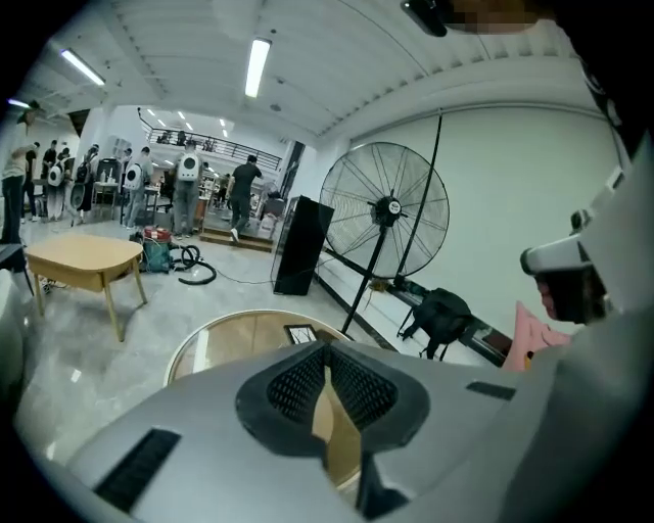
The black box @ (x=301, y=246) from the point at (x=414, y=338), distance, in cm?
145.5
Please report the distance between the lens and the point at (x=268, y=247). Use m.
3.650
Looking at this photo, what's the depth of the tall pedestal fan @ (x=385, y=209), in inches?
34.3
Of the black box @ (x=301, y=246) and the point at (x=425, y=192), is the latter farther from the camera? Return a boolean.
false
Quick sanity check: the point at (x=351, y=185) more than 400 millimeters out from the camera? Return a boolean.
true
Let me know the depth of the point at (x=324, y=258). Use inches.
107.5
